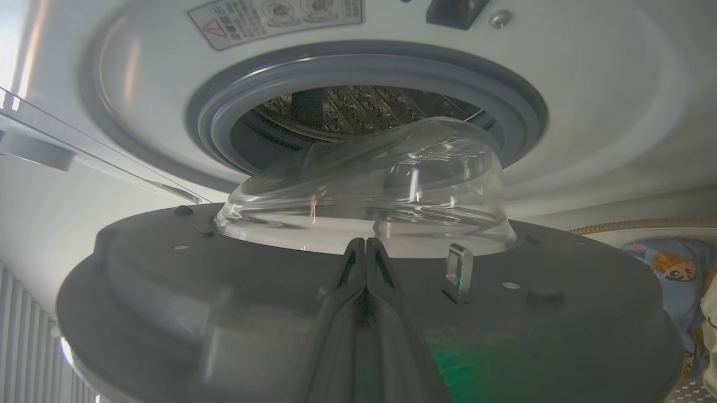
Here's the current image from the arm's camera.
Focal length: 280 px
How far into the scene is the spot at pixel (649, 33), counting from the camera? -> 12.3 cm
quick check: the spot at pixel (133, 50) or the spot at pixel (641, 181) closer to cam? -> The spot at pixel (133, 50)
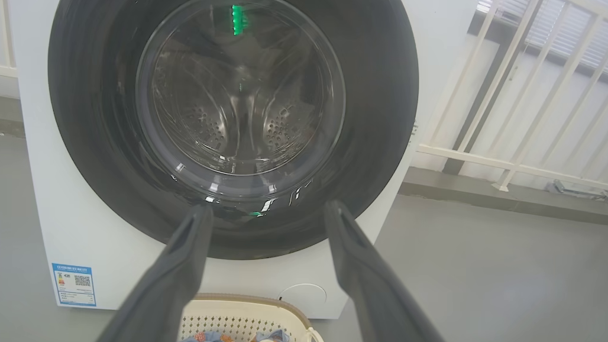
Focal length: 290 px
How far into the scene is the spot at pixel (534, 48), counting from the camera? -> 147.2 cm
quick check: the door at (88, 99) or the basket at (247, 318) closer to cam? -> The door
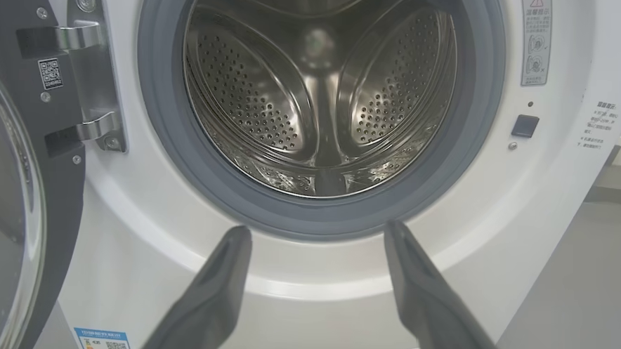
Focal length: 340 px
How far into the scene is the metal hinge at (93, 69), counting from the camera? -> 30.1 cm
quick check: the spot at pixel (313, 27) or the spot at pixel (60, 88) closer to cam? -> The spot at pixel (60, 88)
